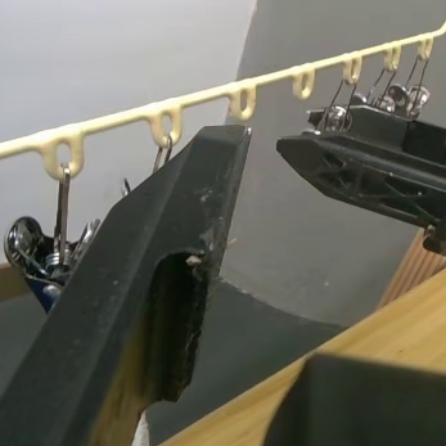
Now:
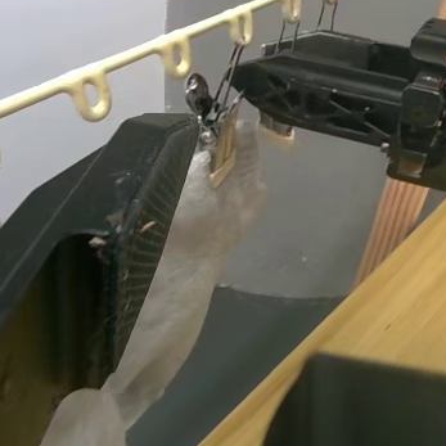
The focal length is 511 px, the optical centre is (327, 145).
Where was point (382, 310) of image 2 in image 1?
[397, 336]
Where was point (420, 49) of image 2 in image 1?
moved
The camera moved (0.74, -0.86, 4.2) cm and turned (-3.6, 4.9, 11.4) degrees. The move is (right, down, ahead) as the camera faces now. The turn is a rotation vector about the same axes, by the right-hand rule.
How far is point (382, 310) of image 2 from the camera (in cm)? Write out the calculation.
In image 1: (397, 336)
Lens distortion: small
With the camera's turn undone = (397, 336) rotated by (3.6, -4.9, -11.4) degrees = (384, 286)
Disparity in y = 286 - 310 = -24 px
Pixels from centre = 286 - 145 = 141 px
Depth = (focal length × move down - pixels from centre × move ahead) / disparity = (511 × (-0.86) - 141 × 4.2) / (-24) = (-439.46 - 592.2) / (-24) = -1031.66 / (-24) = 43.0 cm
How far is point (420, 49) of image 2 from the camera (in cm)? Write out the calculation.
In image 1: it moved, so can't triangulate
Depth ≈ 17.9 cm
